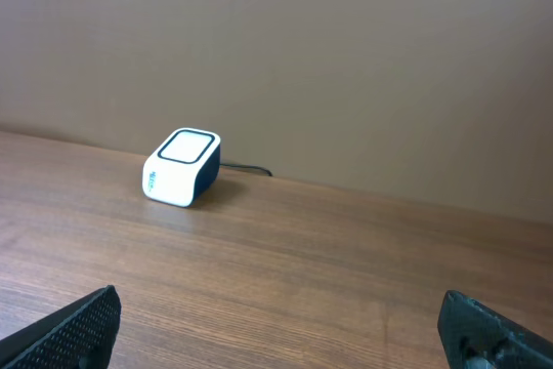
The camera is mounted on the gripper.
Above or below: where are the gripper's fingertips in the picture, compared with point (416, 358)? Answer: above
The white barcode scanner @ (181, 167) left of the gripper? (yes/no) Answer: yes
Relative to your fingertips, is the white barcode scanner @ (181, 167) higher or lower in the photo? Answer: higher
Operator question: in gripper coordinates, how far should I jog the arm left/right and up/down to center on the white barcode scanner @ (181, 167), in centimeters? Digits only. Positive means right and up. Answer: (-14.9, -11.3)
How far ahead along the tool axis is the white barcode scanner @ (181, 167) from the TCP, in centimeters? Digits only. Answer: 38.8
